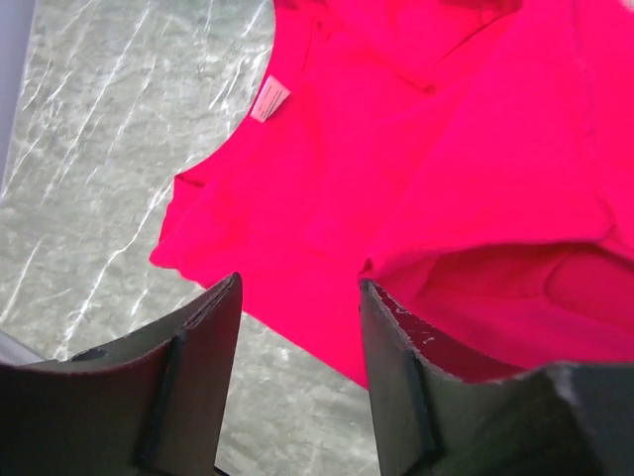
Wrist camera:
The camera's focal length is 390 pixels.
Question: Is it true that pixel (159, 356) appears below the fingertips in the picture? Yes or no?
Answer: yes

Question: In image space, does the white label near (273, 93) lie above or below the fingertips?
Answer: above

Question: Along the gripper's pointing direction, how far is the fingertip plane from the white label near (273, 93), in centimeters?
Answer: roughly 13.3 centimeters

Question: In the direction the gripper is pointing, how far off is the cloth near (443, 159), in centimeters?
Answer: roughly 7.7 centimeters

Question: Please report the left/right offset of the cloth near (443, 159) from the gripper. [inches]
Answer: 2.8 inches right

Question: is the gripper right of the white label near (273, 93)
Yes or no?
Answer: yes

